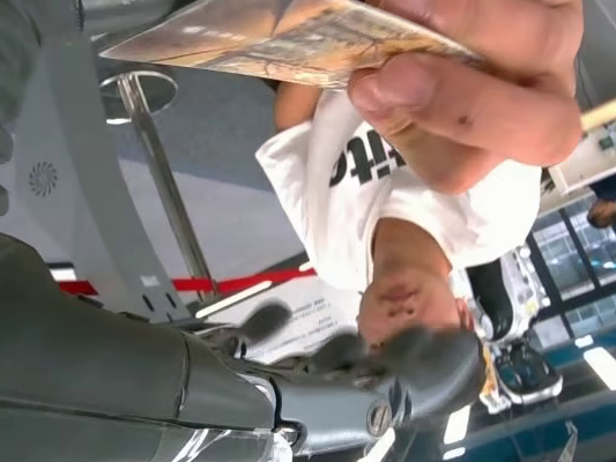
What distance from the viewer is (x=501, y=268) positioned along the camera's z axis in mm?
1837

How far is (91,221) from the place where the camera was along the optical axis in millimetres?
1328

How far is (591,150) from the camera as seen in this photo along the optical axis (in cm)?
265.2

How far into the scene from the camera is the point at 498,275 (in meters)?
1.83

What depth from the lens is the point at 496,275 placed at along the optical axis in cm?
182.8

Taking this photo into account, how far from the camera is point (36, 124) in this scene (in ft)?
4.57

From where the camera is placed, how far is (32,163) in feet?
4.56
